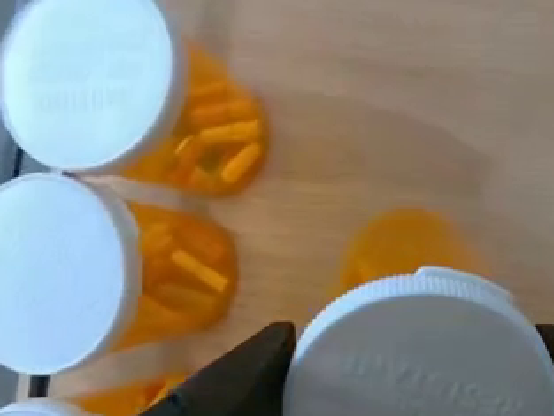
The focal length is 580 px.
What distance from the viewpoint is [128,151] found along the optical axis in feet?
0.416

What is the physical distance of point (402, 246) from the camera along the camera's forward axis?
0.155 metres

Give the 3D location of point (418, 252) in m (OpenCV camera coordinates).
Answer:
(0.039, 0.012, 0.154)

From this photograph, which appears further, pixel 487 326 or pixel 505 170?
pixel 505 170

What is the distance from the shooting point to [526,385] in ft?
0.269

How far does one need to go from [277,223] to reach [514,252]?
0.230 ft

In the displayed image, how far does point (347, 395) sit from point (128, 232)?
6.4cm

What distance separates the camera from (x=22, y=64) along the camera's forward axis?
0.135 meters

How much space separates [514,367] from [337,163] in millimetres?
99

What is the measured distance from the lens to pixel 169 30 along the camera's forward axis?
127 millimetres

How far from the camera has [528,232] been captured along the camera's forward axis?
0.150 m

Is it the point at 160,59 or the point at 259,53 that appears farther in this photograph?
the point at 259,53

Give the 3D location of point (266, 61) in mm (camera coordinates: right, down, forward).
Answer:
(-2, -45, 182)

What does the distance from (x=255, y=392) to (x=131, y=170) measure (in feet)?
0.238

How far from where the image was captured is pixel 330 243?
0.170 metres

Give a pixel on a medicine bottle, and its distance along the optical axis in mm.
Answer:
(420, 393), 84 mm

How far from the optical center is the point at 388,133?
6.56 inches

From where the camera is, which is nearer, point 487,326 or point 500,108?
point 487,326
